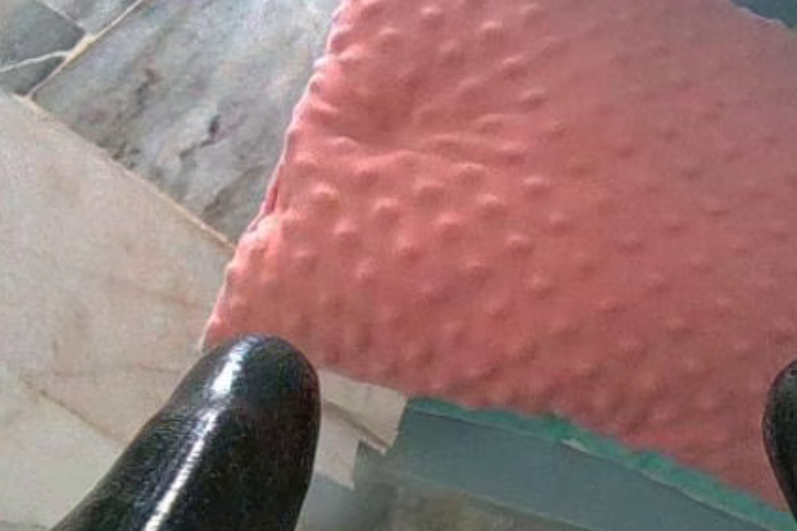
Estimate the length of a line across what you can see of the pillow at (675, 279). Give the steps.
Physical size ≈ 21.1 cm
Endpoints: (621, 441), (764, 19)
Apparent size = √((764 − 621)² + (441 − 19)²) = 446 px
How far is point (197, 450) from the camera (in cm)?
7.3
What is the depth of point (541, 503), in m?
0.452
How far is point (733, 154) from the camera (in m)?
0.325
